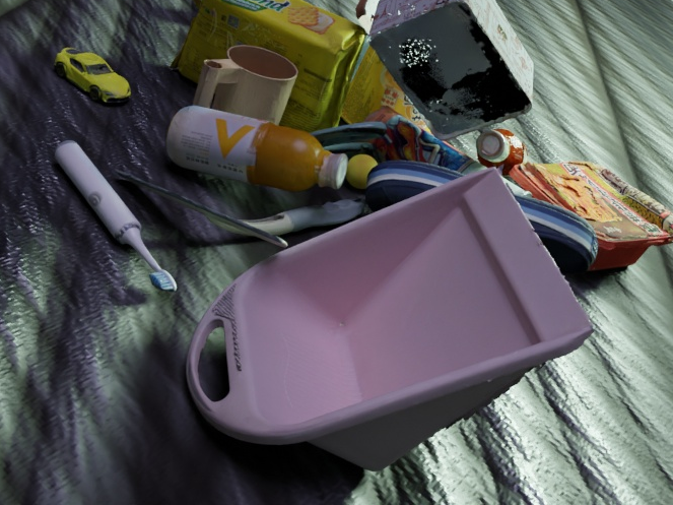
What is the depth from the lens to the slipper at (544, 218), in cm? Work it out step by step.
Opposite edges: (369, 175), (597, 250)
True size across the line of sight ≈ 25.5 cm
Apparent size = √((597 − 369)² + (250 − 175)²) = 240 px
Focal length ≈ 930 px
Depth = focal length × true size / apparent size = 930 × 25.5 / 240 = 98.8 cm
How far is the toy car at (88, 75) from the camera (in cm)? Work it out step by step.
Opposite edges: (60, 51), (128, 99)
True size across the line of sight ≈ 9.8 cm
Apparent size = √((128 − 60)² + (99 − 51)²) = 83 px
Depth = focal length × true size / apparent size = 930 × 9.8 / 83 = 109.8 cm
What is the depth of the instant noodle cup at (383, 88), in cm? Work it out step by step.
Opposite edges: (340, 119), (426, 120)
True size across the line of sight ≈ 11.6 cm
Apparent size = √((426 − 340)² + (120 − 119)²) = 86 px
Depth = focal length × true size / apparent size = 930 × 11.6 / 86 = 125.4 cm
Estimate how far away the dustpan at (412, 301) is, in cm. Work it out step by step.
Opposite edges: (213, 427), (533, 227)
True size across the line of sight ≈ 28.8 cm
Apparent size = √((533 − 213)² + (427 − 227)²) = 377 px
Depth = focal length × true size / apparent size = 930 × 28.8 / 377 = 71.0 cm
